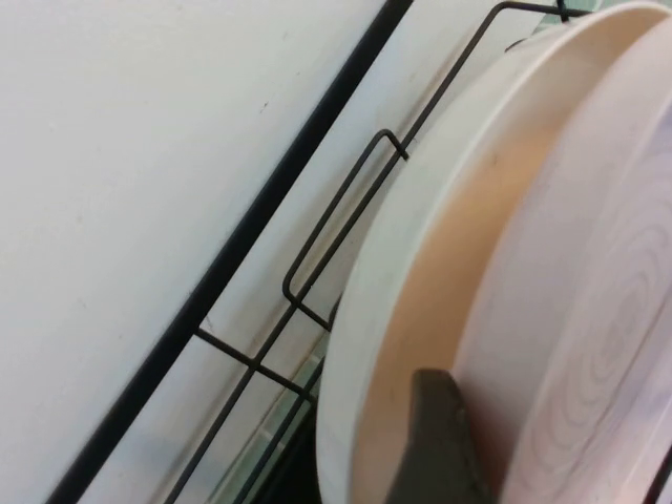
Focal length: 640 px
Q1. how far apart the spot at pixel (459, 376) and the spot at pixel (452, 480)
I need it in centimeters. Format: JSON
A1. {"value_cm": 3.4}

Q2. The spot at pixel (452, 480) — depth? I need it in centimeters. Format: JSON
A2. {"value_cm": 7.8}

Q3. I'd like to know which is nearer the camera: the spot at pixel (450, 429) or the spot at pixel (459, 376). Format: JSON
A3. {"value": "spot at pixel (450, 429)"}

